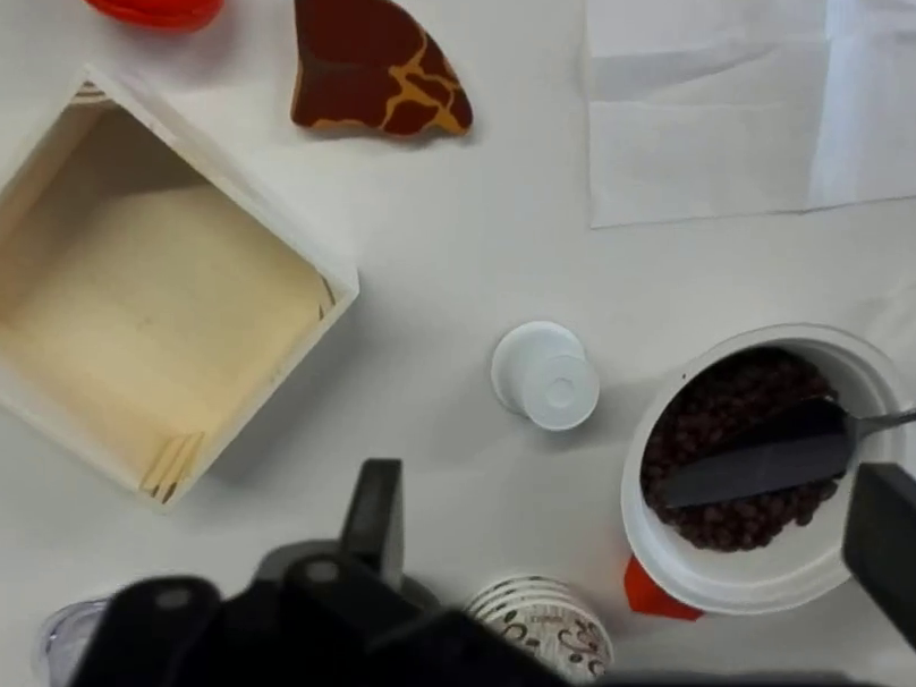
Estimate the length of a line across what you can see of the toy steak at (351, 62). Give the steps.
Physical size ≈ 6.6 cm
Opposite edges: (298, 61), (448, 64)
Apparent size = √((448 − 298)² + (64 − 61)²) = 150 px
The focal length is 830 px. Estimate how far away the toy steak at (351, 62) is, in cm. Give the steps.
Depth = focal length × physical size / apparent size = 830 × 6.6 / 150 = 36.5 cm
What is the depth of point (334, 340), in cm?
41.7
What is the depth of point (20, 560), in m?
0.432
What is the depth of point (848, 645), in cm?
52.4
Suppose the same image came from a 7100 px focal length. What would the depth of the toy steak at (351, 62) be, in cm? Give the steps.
Depth = focal length × physical size / apparent size = 7100 × 6.6 / 150 = 312.4 cm
